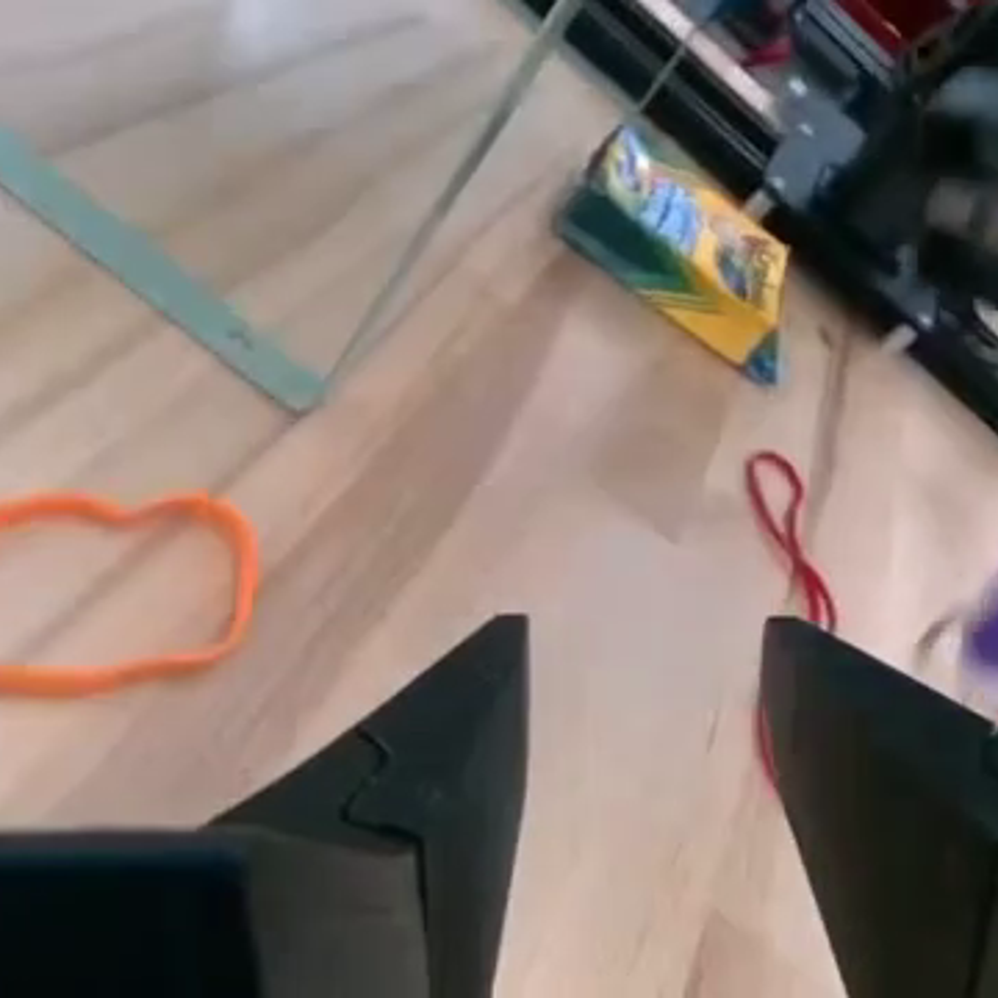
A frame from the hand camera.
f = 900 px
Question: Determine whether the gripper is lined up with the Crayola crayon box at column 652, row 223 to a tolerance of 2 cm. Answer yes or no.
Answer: no

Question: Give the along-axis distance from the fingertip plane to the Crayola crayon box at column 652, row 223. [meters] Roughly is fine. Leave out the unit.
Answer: 0.29

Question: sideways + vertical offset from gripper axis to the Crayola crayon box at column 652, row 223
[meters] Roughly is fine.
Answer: 0.02 to the right, then 0.04 up

